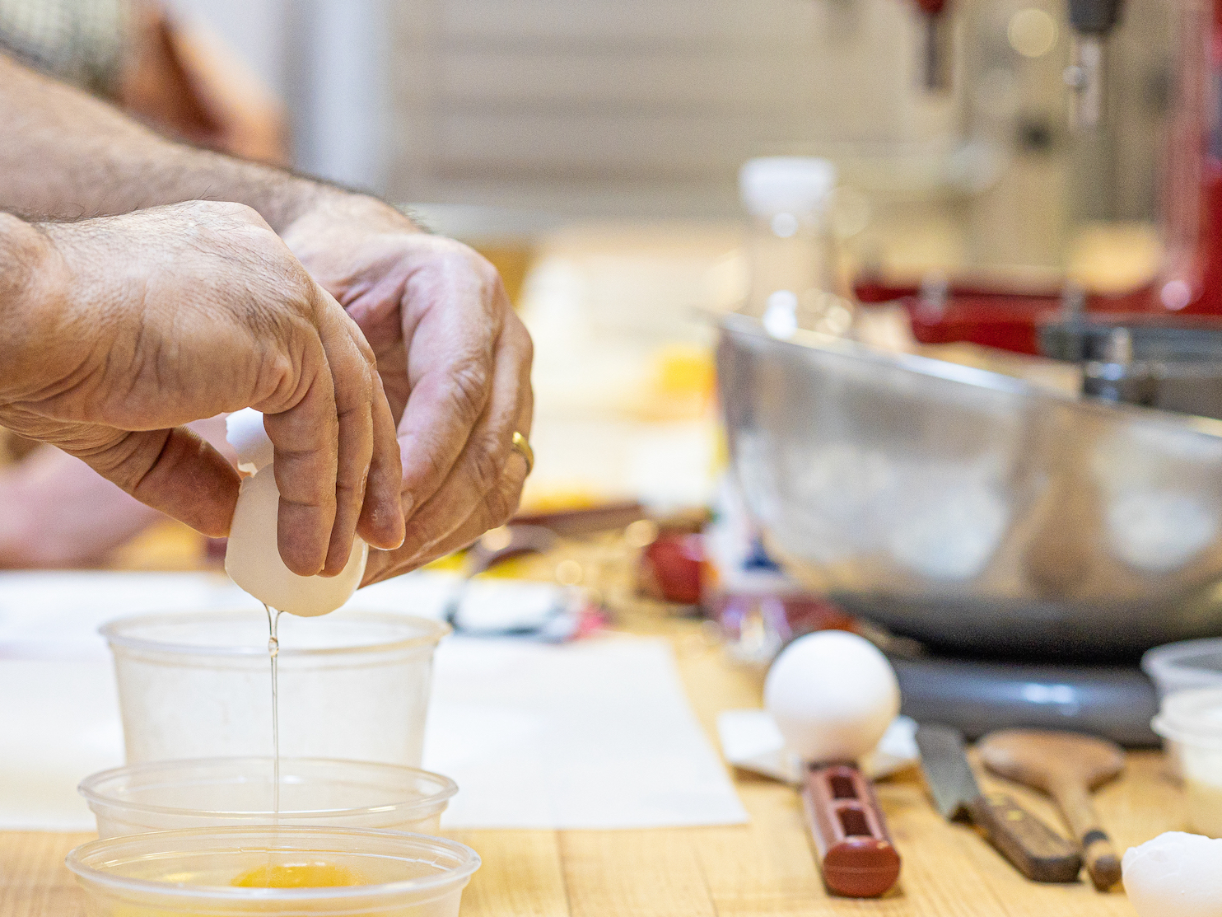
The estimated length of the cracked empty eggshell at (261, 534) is 63mm.
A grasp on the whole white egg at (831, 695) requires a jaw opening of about 45mm.
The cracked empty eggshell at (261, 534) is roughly 39mm across.
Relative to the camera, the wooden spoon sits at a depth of 843mm.
